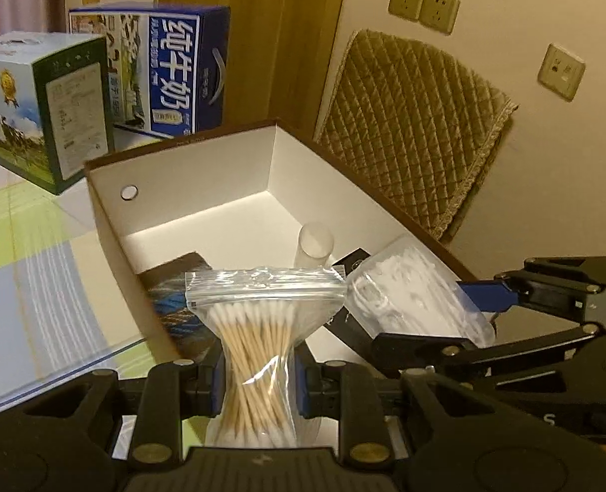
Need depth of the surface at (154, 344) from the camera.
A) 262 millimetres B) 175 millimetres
A) 262 millimetres

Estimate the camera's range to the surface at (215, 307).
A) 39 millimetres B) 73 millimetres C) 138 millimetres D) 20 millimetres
C) 138 millimetres

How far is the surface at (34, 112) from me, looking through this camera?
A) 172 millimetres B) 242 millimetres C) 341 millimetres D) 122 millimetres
C) 341 millimetres

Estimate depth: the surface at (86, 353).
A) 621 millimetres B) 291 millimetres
B) 291 millimetres

